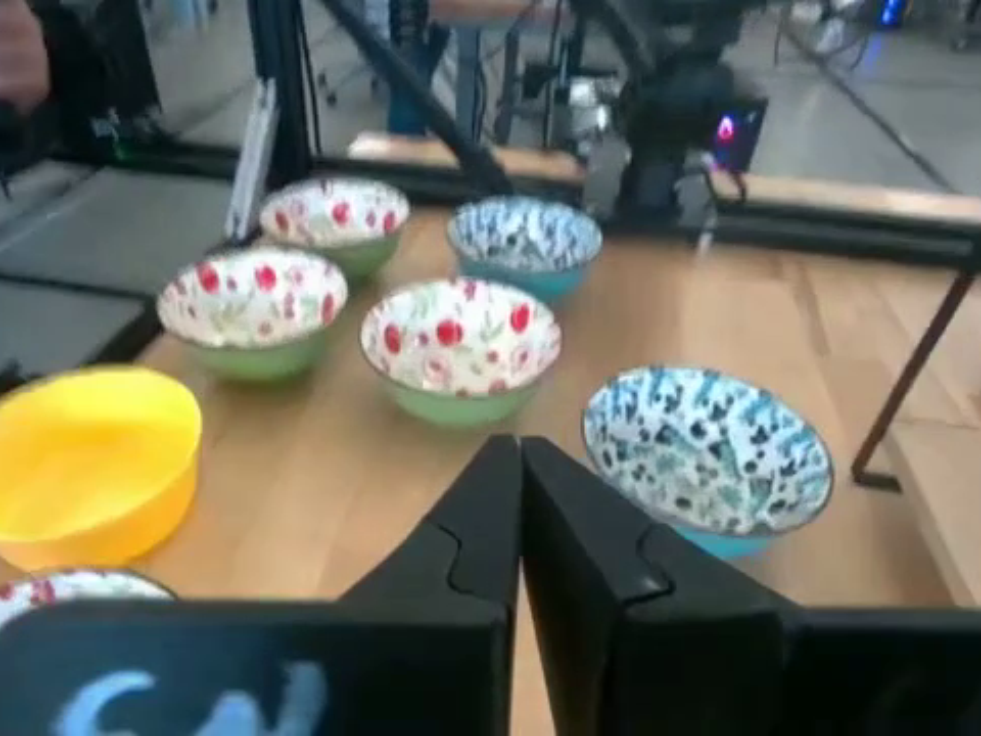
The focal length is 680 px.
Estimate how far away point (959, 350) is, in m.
0.51
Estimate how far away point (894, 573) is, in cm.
33.6
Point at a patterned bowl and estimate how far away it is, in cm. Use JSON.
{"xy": [458, 336], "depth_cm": 45.8}
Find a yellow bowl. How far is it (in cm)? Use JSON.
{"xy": [68, 469], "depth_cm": 36.7}
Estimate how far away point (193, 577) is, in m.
0.32
